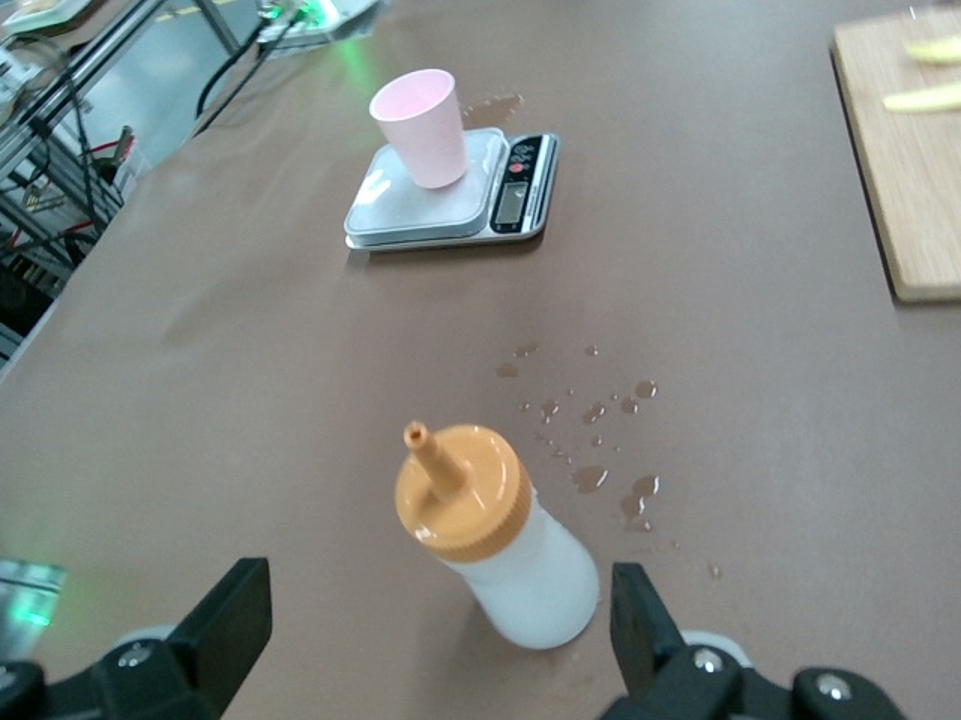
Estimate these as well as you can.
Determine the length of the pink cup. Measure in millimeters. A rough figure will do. I'd guess 101 mm.
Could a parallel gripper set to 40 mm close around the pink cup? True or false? false
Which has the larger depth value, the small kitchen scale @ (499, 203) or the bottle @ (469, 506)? The small kitchen scale, it's more distant.
